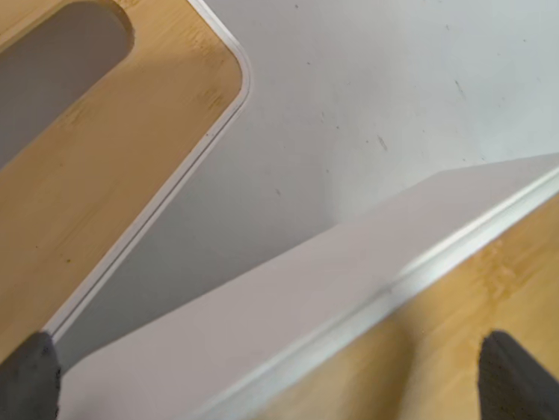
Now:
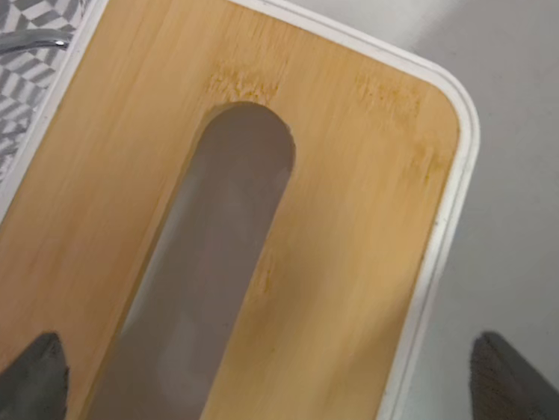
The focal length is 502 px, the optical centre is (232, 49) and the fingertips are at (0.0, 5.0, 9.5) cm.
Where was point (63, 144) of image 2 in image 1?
out of view
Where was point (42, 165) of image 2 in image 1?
out of view
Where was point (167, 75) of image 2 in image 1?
out of view
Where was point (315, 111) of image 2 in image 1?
[156, 31]
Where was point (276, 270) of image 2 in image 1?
[87, 113]
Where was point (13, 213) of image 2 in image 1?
out of view
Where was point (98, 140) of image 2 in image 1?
out of view
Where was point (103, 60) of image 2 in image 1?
out of view
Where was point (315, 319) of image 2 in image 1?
[100, 158]
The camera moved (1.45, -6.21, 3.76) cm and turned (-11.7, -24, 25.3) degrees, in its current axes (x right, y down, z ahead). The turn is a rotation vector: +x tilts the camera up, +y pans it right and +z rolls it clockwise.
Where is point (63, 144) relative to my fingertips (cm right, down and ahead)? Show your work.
Same point in image 1: out of view, so can't triangulate
Depth by eye ≈ 13.4 cm
Right of the camera = (x − centre x) × depth / focal length = (63 − 232) × 13.4 / 502 = -4.5 cm
Down from the camera = (y − centre y) × depth / focal length = (144 − 49) × 13.4 / 502 = 2.5 cm
Offset = (right, down, depth) − fingertips = (-4.5, 2.5, 13.4) − (0.0, 5.0, 9.5) = (-4.5, -2.5, 3.9) cm
Is that point where the fingertips would close? no
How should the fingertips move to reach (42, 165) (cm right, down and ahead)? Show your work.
Same point in image 1: out of view, so can't triangulate
Depth by eye ≈ 13.3 cm
Right of the camera ≈ -5.1 cm
Down from the camera ≈ 2.9 cm
Offset = (right, down, depth) − fingertips = (-5.1, 2.9, 13.3) − (0.0, 5.0, 9.5) = (-5.1, -2.1, 3.8) cm
Is that point where the fingertips would close? no
